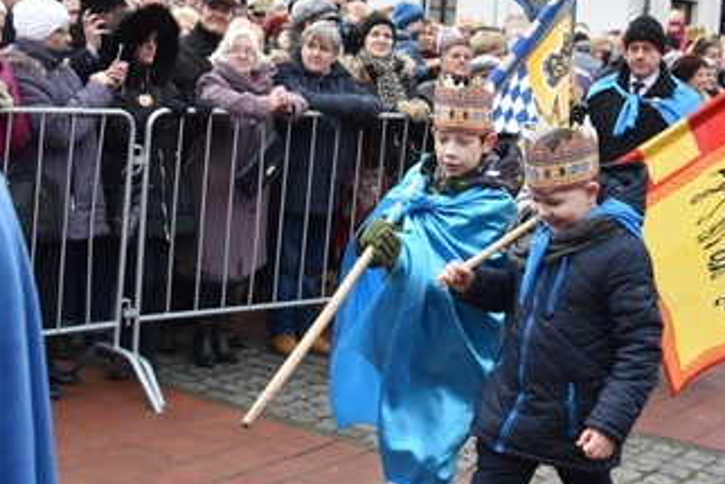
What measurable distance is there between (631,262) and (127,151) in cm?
342

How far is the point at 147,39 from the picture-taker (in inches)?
266

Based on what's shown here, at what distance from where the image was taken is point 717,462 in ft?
19.9

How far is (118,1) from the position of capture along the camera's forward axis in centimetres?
764

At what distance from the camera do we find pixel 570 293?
3.96 meters

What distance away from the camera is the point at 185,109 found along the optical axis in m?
6.69

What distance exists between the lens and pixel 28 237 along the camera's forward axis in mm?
6190

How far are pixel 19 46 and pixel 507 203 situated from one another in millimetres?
3299

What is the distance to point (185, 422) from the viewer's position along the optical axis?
20.3ft

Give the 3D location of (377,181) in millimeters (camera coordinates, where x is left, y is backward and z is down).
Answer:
(-89, -7794, -358)

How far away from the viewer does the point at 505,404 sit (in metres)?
4.08

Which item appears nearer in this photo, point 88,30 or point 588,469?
point 588,469

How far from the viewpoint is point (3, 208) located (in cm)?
208

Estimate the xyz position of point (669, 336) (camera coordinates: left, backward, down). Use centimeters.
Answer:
(-123, -525, 38)

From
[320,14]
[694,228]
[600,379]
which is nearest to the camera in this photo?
[600,379]

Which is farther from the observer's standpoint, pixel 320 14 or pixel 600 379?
pixel 320 14

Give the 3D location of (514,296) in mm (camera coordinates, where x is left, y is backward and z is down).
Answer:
(-493, -4286, 174)

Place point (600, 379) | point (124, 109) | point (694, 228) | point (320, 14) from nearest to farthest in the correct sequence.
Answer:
point (600, 379) < point (694, 228) < point (124, 109) < point (320, 14)

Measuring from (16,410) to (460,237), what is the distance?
8.25ft

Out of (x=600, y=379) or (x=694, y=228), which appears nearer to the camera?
(x=600, y=379)

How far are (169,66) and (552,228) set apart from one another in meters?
3.31

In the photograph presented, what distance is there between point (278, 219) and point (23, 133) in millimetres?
1768

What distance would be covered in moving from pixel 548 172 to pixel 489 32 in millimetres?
5590
